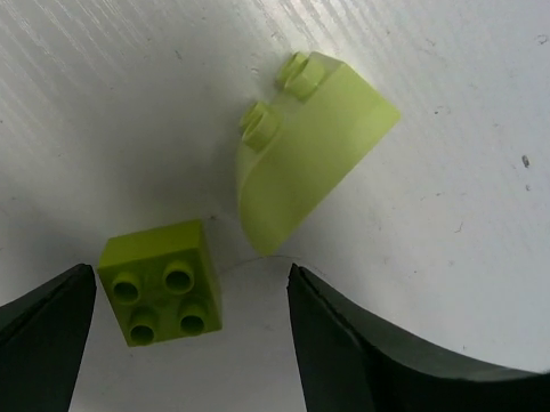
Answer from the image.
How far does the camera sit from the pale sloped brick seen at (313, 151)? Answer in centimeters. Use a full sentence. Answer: The pale sloped brick seen at (313, 151) is at a depth of 10.3 centimeters.
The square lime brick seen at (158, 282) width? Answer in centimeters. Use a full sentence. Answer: A grasp on the square lime brick seen at (158, 282) requires a jaw opening of about 3.2 centimeters.
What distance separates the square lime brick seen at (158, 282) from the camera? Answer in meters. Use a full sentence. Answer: The distance from the camera to the square lime brick seen at (158, 282) is 0.133 meters.
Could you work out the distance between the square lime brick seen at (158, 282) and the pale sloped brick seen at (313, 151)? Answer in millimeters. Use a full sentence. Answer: The distance of the square lime brick seen at (158, 282) from the pale sloped brick seen at (313, 151) is about 60 millimeters.
